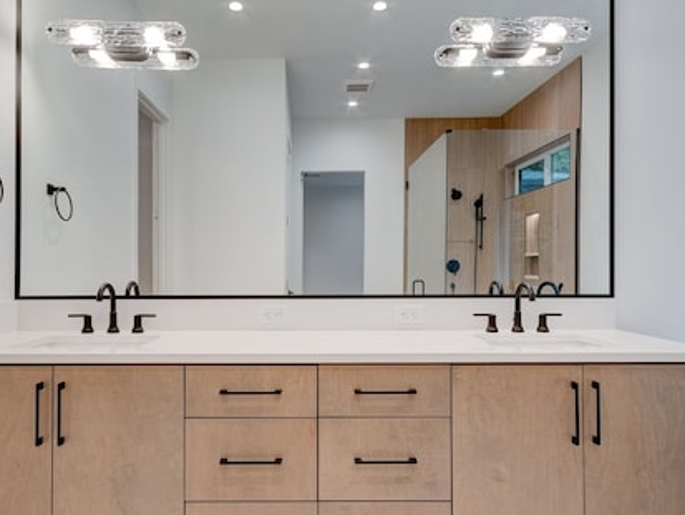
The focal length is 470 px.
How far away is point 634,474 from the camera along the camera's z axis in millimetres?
1444

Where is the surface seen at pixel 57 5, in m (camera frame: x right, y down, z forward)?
(-1.15, -1.01, 1.82)

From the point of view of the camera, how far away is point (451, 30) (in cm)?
188

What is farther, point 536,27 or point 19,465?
point 536,27

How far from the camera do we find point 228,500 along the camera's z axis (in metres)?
1.38

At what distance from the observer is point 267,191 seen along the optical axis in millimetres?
1885

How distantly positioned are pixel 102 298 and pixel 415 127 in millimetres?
1401

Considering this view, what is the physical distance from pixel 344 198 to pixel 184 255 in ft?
2.24

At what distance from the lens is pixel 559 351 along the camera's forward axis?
1.46 m

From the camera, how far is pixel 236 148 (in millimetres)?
1875

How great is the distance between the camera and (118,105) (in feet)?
6.22

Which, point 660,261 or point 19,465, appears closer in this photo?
point 19,465

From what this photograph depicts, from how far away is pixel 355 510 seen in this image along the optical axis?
1.40 metres

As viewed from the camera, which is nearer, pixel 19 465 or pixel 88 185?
pixel 19 465

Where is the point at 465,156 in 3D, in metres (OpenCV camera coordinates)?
(0.49, -0.40, 1.90)

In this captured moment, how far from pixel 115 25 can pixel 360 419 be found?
1.72 meters

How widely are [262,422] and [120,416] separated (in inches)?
16.7

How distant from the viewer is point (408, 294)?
189 centimetres

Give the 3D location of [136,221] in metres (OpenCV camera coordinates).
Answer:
(-0.85, -0.15, 1.88)

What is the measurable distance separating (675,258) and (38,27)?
273cm

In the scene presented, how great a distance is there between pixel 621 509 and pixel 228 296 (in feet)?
4.86
